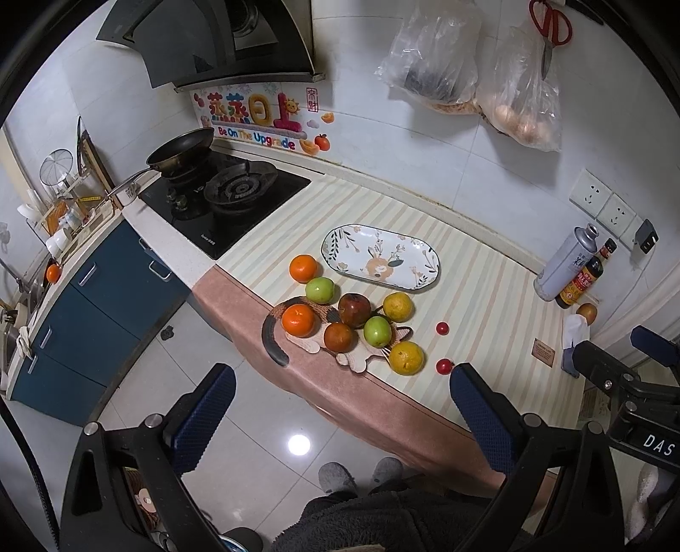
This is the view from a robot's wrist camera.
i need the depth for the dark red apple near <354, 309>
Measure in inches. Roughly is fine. 19
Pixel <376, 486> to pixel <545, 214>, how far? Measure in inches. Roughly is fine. 47
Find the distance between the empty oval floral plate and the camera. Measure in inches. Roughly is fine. 24
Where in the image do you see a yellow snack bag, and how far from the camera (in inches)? not in view
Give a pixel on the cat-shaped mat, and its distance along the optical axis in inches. <269, 340>, 20 in
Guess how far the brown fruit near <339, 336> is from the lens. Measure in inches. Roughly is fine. 18
